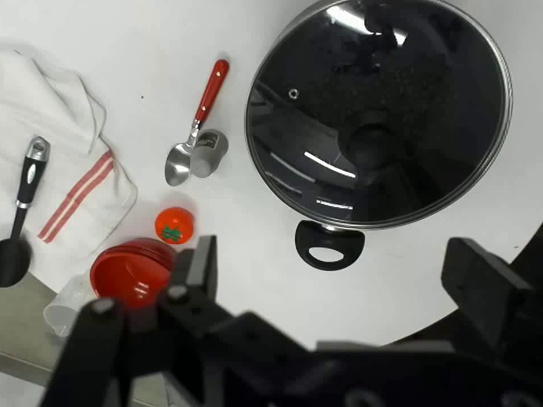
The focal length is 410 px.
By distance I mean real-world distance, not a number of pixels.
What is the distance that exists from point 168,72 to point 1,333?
2.505 metres

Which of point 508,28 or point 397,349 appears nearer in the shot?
point 397,349

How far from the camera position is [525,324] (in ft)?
0.346

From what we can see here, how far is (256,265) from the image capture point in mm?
697

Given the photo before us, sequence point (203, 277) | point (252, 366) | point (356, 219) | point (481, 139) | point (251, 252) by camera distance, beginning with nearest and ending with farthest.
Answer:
point (252, 366) < point (203, 277) < point (481, 139) < point (356, 219) < point (251, 252)

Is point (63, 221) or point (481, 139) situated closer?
point (481, 139)

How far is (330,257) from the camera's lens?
582 millimetres

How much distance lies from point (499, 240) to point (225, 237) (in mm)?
401

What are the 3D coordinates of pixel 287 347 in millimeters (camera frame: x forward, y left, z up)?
(89, -3, -31)

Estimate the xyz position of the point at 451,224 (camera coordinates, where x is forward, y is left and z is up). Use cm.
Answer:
(59.9, -25.2, -2.9)

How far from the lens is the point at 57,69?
0.539 m

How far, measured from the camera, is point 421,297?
27.04 inches

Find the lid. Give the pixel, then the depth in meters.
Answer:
(414, 96), 0.480 meters

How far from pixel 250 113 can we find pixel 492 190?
345mm

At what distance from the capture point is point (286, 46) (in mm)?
409

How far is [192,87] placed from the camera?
0.532 metres

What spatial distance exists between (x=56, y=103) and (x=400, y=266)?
55.3 cm

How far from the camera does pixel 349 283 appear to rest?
0.690m
